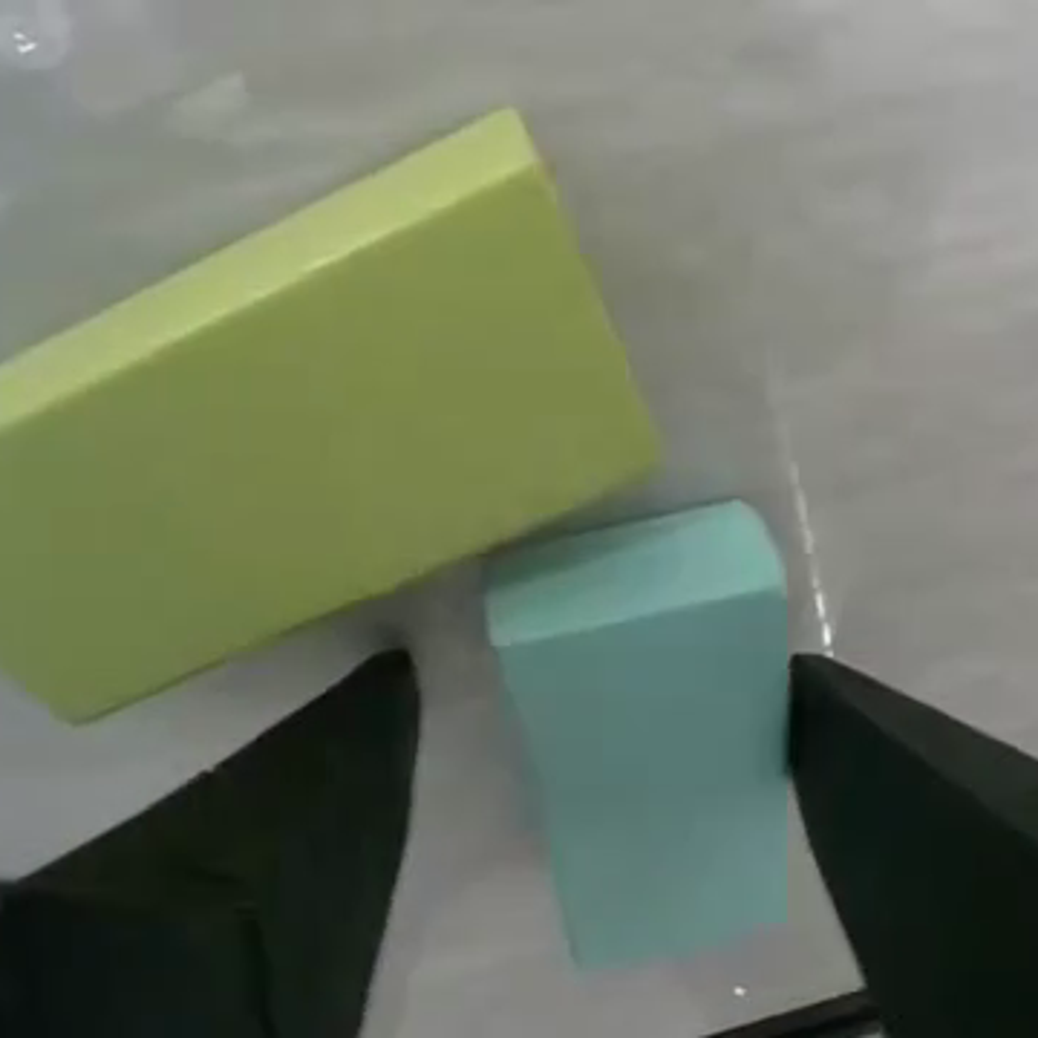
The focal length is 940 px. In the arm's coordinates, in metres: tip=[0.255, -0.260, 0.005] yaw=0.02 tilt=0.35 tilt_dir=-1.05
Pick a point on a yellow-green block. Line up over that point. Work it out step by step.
Yellow-green block: pixel (252, 448)
Spot straight below the gripper: (604, 690)
Error right in the image ≈ -0.033 m
Error up in the image ≈ 0.043 m
Image right, in the arm's axes = (cos(yaw), sin(yaw)) = (cos(0.02), sin(0.02)) = (1.000, 0.020)
Image up, in the arm's axes = (-sin(yaw), cos(yaw)) = (-0.020, 1.000)
Move = error right × image right + error up × image up = -0.033 × (1.000, 0.020) + 0.043 × (-0.020, 1.000) = (-0.034, 0.042) m
Goal = tip + move = (0.255, -0.260) + (-0.034, 0.042) = (0.221, -0.218) m
Distance to move = √((-0.034)² + 0.042²) = 0.054 m
Lined up before moving (within 0.02 m)? 0.054 ≥ 0.02, so no
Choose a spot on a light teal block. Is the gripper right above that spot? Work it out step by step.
Light teal block: pixel (647, 719)
Spot straight below the gripper: (604, 690)
Error right in the image ≈ 0.000 m
Error up in the image ≈ 0.011 m, ignoring height (the point only appears below the landing spot because of the viewpoint)
Image right, in the arm's axes = (cos(yaw), sin(yaw)) = (cos(0.02), sin(0.02)) = (1.000, 0.020)
Image up, in the arm's axes = (-sin(yaw), cos(yaw)) = (-0.020, 1.000)
Move = error right × image right + error up × image up = 0.000 × (1.000, 0.020) + 0.011 × (-0.020, 1.000) = (0.000, 0.011) m
Goal = tip + move = (0.255, -0.260) + (0.000, 0.011) = (0.255, -0.249) m
Distance to move = √(0.000² + 0.011²) = 0.011 m
Lined up (within 0.02 m)? 0.011 < 0.02, so yes
